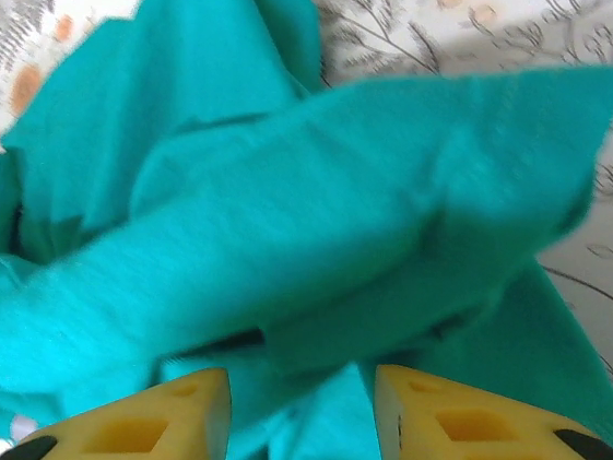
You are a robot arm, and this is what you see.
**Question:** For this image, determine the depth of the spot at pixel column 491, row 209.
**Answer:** 9.4 cm

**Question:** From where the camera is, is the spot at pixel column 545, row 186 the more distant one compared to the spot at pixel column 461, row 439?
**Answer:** yep

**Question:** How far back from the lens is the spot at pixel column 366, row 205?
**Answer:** 9.3 cm

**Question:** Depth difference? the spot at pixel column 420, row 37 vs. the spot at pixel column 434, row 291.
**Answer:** 6.5 cm

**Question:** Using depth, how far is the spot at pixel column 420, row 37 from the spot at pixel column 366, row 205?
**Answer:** 10.9 cm

